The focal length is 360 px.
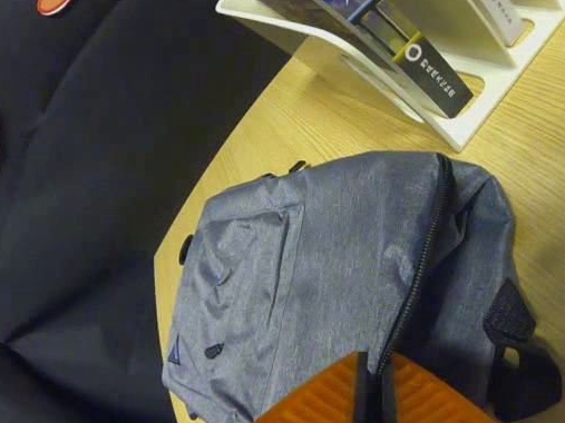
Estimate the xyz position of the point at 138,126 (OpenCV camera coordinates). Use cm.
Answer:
(-25.5, -16.2, 56.8)

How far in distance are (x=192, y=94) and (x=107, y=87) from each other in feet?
0.498

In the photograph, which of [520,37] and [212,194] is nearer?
[520,37]

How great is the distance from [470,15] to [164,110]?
51.2cm

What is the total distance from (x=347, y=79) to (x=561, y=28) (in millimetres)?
198

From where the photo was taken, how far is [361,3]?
0.180m

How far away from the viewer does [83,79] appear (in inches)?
18.51

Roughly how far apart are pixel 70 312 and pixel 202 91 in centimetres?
63.4

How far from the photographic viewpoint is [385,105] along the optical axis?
288mm

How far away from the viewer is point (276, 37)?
289 millimetres

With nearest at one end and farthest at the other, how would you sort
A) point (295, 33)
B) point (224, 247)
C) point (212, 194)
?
point (295, 33) → point (224, 247) → point (212, 194)

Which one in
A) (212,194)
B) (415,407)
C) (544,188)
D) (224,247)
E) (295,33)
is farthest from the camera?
(212,194)

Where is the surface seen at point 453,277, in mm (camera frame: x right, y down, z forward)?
(90, 42, 173)

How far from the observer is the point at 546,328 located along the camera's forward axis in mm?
143

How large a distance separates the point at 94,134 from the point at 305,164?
386 mm

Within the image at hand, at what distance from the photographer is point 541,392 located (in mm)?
122

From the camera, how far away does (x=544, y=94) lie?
19.0 centimetres

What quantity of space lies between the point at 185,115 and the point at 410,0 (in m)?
0.462

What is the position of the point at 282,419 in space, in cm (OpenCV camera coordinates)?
(-0.4, 7.1, 9.2)

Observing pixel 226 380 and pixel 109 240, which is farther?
pixel 109 240

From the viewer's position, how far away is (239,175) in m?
0.548

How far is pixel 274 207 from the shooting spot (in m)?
0.342
